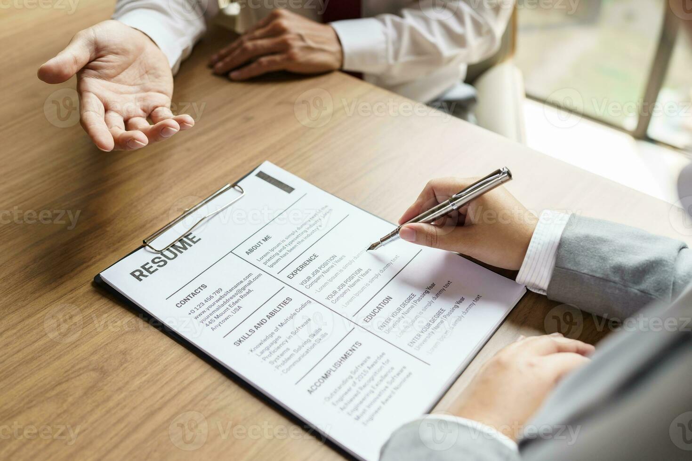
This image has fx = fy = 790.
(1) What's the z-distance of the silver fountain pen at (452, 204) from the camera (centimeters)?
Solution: It's roughly 58.6cm from the lens.
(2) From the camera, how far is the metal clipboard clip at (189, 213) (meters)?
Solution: The camera is 0.636m from the metal clipboard clip at (189, 213).
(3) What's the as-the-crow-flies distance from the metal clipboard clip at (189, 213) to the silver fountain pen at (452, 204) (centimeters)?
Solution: Straight line: 21.1cm.
